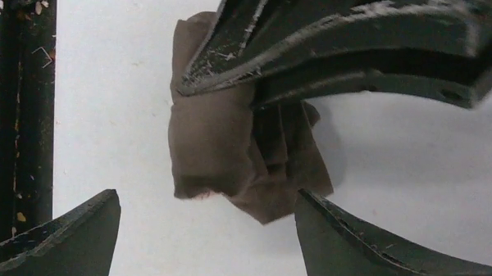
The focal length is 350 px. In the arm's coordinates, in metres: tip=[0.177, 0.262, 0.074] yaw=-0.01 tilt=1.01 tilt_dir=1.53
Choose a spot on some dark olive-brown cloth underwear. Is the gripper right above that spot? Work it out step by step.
Dark olive-brown cloth underwear: at (244, 151)
Spot straight below the gripper: (205, 197)
Offset right in the picture ≈ 0.018 m
Offset up in the picture ≈ 0.021 m
Picture right, in the arm's axes = (cos(yaw), sin(yaw)) = (cos(-0.01), sin(-0.01)) = (1.000, -0.010)
Picture up, in the arm's axes = (-sin(yaw), cos(yaw)) = (0.010, 1.000)
Move = offset right × picture right + offset up × picture up = 0.018 × (1.000, -0.010) + 0.021 × (0.010, 1.000) = (0.018, 0.021) m
Target = tip + move = (0.177, 0.262) + (0.018, 0.021) = (0.195, 0.283) m
Distance to move = √(0.018² + 0.021²) = 0.028 m
Lined up (within 0.02 m)? 0.028 ≥ 0.02, so no
